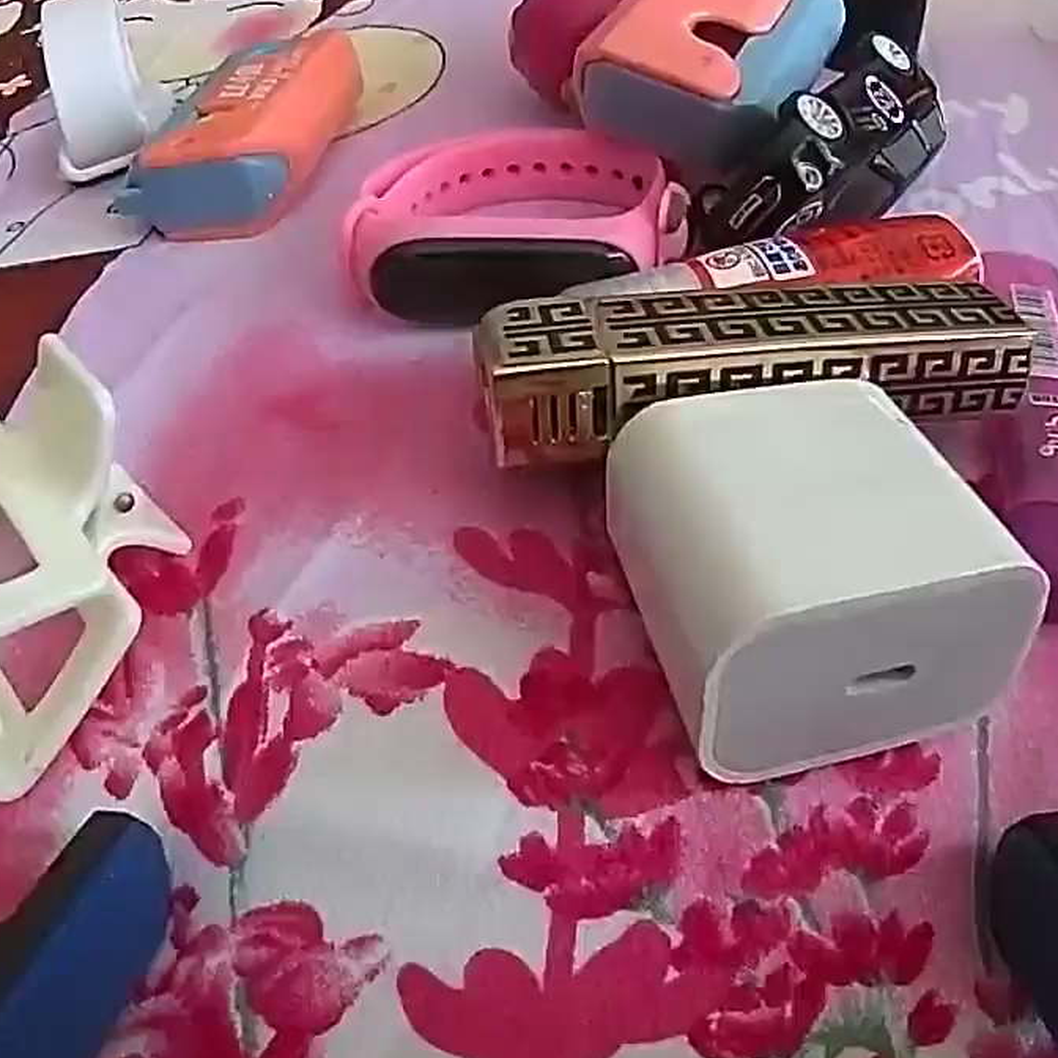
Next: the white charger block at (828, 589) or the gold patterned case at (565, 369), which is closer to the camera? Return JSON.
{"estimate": "white charger block"}

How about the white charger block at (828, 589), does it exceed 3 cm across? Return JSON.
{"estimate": true}

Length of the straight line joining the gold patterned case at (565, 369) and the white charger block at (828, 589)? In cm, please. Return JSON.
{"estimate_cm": 4.6}

